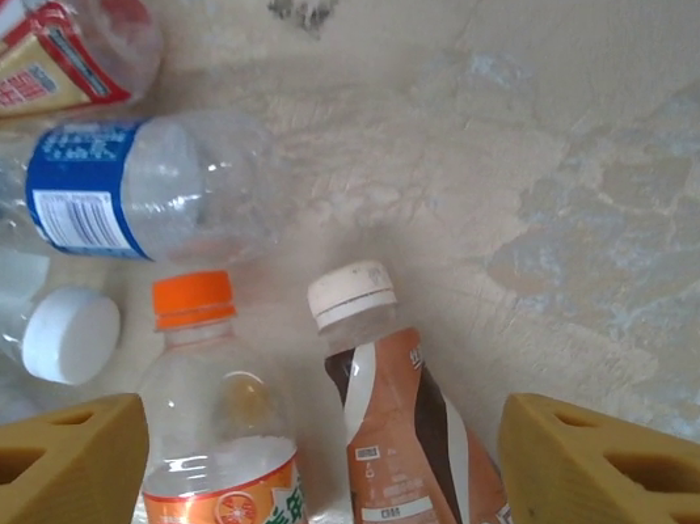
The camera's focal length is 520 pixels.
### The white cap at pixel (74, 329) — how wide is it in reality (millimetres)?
39 millimetres.

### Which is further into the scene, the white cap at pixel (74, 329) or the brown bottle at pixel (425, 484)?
The white cap.

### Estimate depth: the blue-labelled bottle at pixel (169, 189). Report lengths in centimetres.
17.8 centimetres.

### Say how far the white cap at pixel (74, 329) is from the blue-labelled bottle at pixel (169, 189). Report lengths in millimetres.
79 millimetres.

